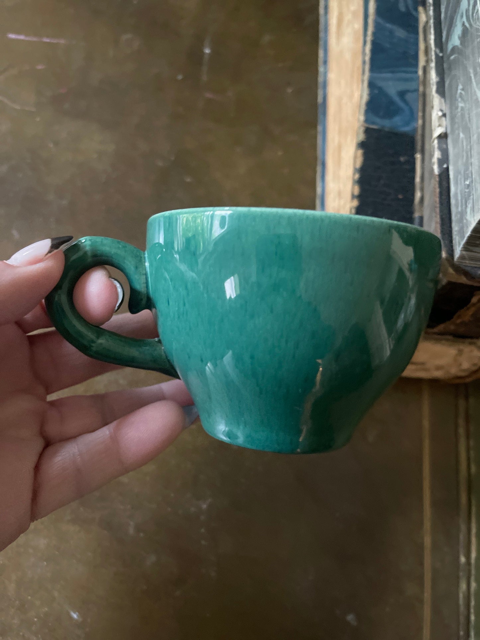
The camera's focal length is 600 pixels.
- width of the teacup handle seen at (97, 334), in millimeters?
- 35 mm
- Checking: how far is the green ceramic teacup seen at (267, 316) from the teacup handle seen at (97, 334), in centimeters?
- 6.8 cm
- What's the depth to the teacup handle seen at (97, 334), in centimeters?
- 21.2 cm
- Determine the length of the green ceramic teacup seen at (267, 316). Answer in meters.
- 0.116 m
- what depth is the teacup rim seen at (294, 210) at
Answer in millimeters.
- 171 mm
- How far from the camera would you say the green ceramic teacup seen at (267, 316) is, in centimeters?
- 17.8 cm
